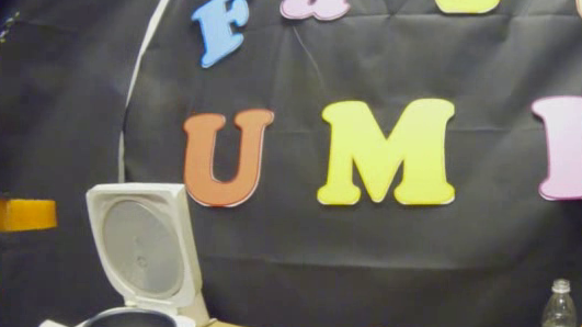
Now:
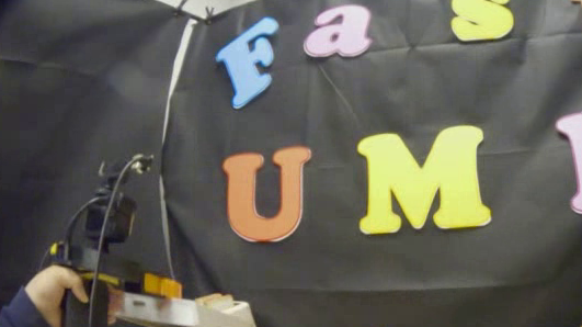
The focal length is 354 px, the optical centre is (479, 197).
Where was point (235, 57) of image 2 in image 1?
[210, 16]
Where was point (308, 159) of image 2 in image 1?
[270, 123]
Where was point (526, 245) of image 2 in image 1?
[488, 228]
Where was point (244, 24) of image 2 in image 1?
out of view
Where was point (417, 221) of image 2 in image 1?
[376, 194]
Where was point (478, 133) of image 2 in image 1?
[449, 107]
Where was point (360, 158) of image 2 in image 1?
[323, 125]
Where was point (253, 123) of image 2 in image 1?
[219, 83]
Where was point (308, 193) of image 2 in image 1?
[267, 158]
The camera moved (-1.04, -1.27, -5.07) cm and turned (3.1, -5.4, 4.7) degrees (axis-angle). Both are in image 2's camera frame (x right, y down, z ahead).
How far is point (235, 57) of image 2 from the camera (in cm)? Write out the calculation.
In image 1: (210, 16)
Lens distortion: too large to triangulate
Depth ≈ 94.7 cm
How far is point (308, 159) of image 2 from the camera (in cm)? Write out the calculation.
In image 1: (270, 123)
Lens distortion: too large to triangulate
Depth ≈ 94.3 cm
